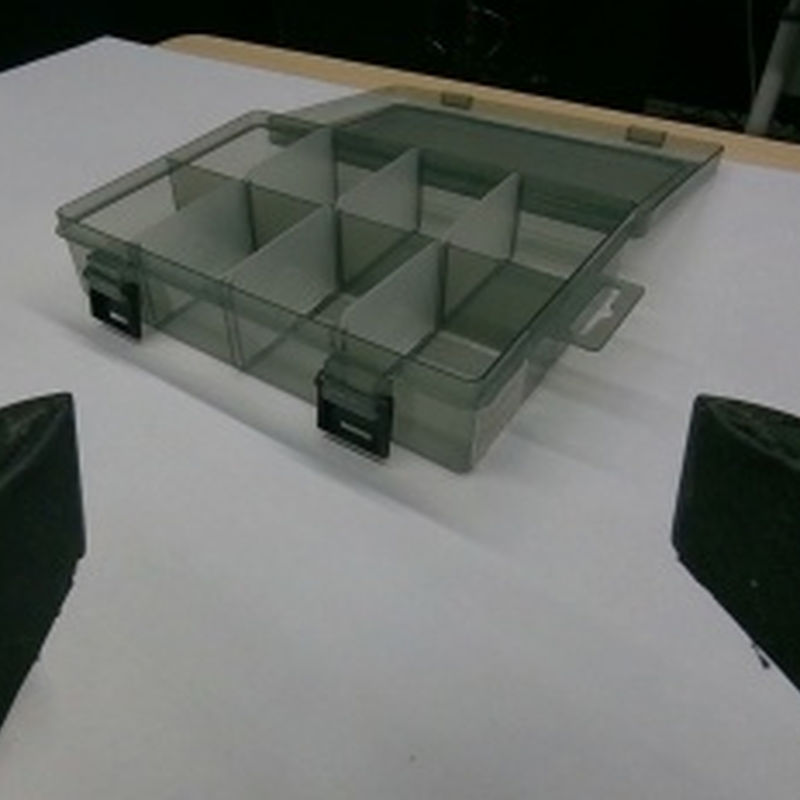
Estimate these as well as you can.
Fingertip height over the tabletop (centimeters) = 10.3
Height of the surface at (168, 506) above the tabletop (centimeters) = 0.0
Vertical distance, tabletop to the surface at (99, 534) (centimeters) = 0.0
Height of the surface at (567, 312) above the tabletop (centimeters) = 3.6
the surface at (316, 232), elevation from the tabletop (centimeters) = 3.6
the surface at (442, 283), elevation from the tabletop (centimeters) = 2.4
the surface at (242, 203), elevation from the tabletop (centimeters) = 3.1
